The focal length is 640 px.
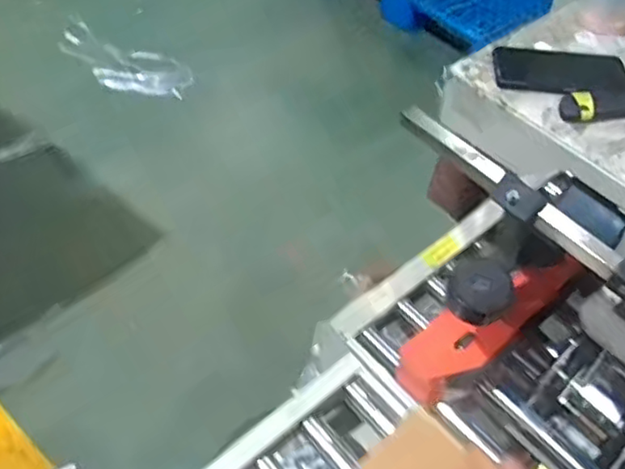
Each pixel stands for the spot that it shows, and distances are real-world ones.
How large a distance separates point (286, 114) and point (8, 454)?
4.340ft

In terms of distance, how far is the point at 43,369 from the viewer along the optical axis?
5.378 feet

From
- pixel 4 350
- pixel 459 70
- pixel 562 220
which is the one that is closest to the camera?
pixel 562 220

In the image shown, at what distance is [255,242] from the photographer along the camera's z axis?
2612 millimetres

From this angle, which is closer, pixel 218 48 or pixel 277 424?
pixel 277 424

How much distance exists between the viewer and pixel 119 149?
260.9 centimetres

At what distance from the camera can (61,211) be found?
66.94 inches

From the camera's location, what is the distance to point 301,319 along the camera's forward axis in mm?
2569

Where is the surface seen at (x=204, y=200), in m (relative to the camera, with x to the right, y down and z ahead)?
(-0.413, -0.144, 2.606)

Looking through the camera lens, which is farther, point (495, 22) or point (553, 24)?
point (495, 22)

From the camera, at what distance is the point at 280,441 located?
87.6 cm

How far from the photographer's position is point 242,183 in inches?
99.78

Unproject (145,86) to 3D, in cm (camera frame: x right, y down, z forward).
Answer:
(-54.4, -50.0, 219.2)

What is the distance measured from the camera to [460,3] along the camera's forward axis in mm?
2239

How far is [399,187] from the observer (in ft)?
6.961

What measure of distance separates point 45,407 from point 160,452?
288 mm

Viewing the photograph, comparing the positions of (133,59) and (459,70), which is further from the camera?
(133,59)

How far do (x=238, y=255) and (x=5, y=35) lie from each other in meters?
1.164

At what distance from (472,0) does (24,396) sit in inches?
71.99

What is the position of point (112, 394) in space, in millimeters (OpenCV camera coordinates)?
(-473, 380, 1702)

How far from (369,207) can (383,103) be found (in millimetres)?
396

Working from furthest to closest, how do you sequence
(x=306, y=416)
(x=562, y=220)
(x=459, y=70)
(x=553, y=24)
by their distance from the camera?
1. (x=306, y=416)
2. (x=553, y=24)
3. (x=459, y=70)
4. (x=562, y=220)

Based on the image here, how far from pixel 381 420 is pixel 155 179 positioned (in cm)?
193.2
